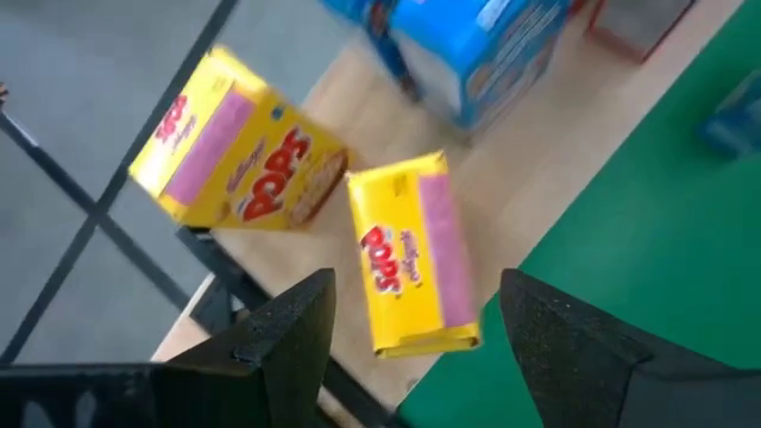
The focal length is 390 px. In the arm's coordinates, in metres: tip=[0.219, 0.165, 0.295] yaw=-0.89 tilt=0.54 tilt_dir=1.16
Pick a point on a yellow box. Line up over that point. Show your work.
Yellow box: pixel (239, 165)
Going straight down, the gripper lands at: (433, 281)
Offset right in the picture ≈ -0.091 m
Offset up in the picture ≈ 0.052 m
Picture right, in the arm's axes = (cos(yaw), sin(yaw)) = (cos(-0.89), sin(-0.89)) = (0.629, -0.777)
Picture up, in the arm's axes = (-sin(yaw), cos(yaw)) = (0.777, 0.629)
Move = offset right * picture right + offset up * picture up = -0.091 * (0.629, -0.777) + 0.052 * (0.777, 0.629) = (-0.017, 0.103) m
Target = tip + move = (0.219, 0.165) + (-0.017, 0.103) = (0.202, 0.268) m
Length of the move = sqrt((-0.017)^2 + 0.103^2) = 0.104 m
Lined up before moving (within 0.02 m)? 0.104 >= 0.02, so no
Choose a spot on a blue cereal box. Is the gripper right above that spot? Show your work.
Blue cereal box: pixel (477, 43)
Going straight down, the gripper lands at: (433, 281)
Offset right in the picture ≈ 0.018 m
Offset up in the picture ≈ 0.086 m
Picture right, in the arm's axes = (cos(yaw), sin(yaw)) = (cos(-0.89), sin(-0.89)) = (0.629, -0.777)
Picture up, in the arm's axes = (-sin(yaw), cos(yaw)) = (0.777, 0.629)
Move = offset right * picture right + offset up * picture up = 0.018 * (0.629, -0.777) + 0.086 * (0.777, 0.629) = (0.078, 0.040) m
Target = tip + move = (0.219, 0.165) + (0.078, 0.040) = (0.297, 0.205) m
Length of the move = sqrt(0.078^2 + 0.040^2) = 0.088 m
Lined up (within 0.02 m)? 0.088 >= 0.02, so no
